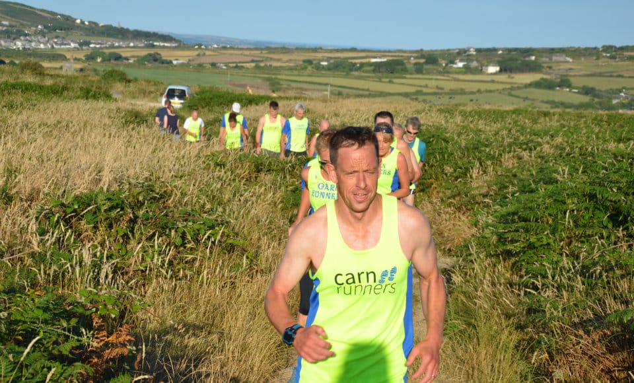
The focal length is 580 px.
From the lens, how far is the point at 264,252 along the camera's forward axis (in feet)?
23.1

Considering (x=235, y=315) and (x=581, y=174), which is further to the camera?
(x=581, y=174)

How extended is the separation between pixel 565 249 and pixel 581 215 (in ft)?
2.00

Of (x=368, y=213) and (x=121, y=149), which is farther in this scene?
(x=121, y=149)

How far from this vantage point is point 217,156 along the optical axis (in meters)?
10.9

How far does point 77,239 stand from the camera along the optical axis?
226 inches

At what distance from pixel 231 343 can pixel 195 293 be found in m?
0.91

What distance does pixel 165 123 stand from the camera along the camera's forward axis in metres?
13.8

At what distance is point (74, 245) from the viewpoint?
5449 mm

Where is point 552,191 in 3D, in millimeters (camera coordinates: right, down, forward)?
(2919, 4, 7145)

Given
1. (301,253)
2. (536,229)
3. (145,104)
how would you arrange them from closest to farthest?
(301,253) → (536,229) → (145,104)

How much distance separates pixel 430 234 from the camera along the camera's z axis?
3.04 meters

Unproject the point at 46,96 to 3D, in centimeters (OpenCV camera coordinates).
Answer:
(-1176, -412, 2506)

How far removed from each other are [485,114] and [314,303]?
91.0 feet

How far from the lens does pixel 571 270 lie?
5441 millimetres

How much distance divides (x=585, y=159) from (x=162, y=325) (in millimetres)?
7131

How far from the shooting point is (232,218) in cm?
728

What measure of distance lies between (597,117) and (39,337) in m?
28.3

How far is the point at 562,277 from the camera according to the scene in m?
5.41

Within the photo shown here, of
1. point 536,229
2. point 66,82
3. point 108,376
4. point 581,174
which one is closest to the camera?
point 108,376

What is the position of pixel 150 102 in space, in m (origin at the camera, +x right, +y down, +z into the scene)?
(-10.41, -5.61, 36.12)

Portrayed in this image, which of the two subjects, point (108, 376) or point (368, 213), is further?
point (108, 376)

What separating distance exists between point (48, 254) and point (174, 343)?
143 centimetres
